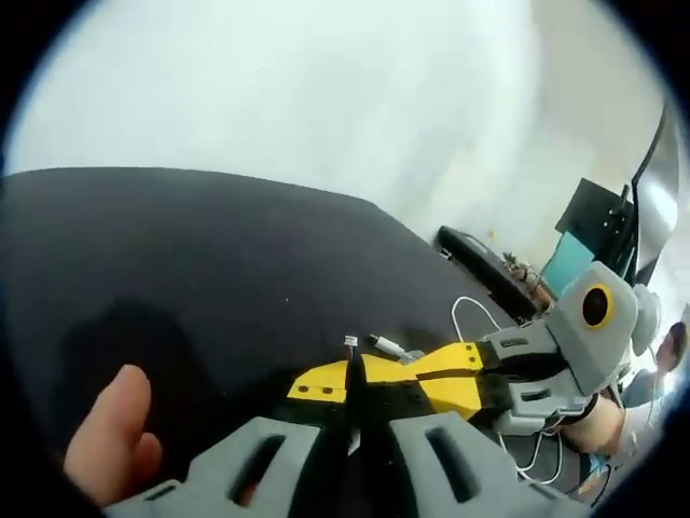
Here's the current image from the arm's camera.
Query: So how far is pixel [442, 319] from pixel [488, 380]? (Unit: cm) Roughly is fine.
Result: 15 centimetres
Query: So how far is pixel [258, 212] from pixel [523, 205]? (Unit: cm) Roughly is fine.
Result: 205 centimetres
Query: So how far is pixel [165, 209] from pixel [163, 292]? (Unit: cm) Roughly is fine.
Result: 10 centimetres
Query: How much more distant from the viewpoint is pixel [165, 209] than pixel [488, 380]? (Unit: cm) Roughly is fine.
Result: 6 centimetres
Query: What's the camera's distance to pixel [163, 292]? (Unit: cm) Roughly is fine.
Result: 10 centimetres
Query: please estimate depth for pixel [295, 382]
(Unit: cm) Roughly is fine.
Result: 8 centimetres
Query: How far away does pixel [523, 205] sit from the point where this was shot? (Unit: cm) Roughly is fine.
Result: 150 centimetres
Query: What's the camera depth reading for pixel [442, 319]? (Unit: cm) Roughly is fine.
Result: 24 centimetres
